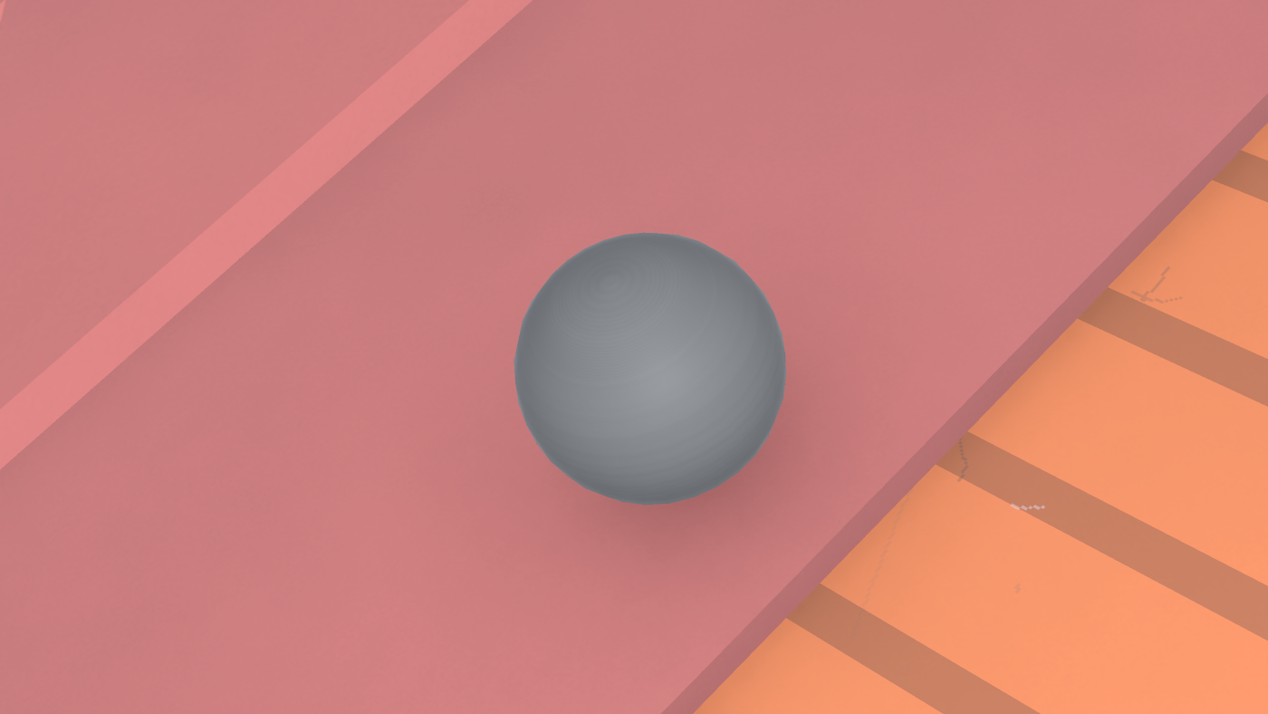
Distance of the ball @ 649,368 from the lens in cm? 36.4 cm
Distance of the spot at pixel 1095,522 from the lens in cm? 37.7 cm
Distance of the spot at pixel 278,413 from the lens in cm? 43.6 cm
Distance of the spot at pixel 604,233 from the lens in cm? 44.0 cm
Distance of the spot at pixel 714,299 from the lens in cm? 36.9 cm
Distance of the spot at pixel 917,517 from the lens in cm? 38.7 cm
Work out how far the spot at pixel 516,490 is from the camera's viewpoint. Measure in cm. 40.7 cm
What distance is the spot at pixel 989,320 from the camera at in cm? 40.0 cm
